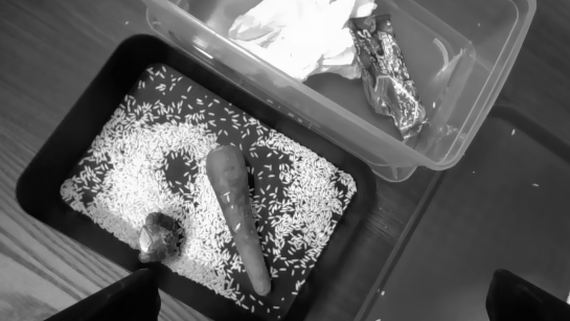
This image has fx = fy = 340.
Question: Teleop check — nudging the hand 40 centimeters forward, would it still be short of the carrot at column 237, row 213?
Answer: no

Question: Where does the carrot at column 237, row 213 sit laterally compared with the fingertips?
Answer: Roughly 8.1 centimeters to the left.

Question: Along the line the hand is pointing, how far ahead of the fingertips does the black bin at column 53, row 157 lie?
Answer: 19.9 centimeters ahead.

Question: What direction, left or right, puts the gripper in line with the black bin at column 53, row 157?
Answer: I'm going with left.

